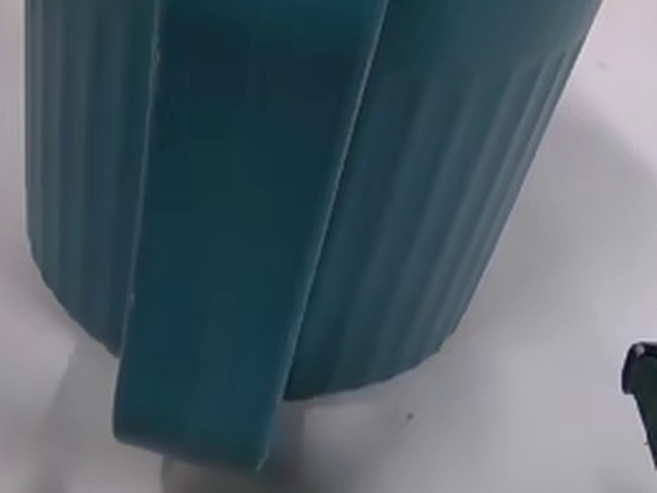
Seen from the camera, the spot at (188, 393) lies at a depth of 11.3 centimeters.
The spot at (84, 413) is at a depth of 13.5 centimeters.
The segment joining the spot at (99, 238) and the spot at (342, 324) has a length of 3.5 centimeters.
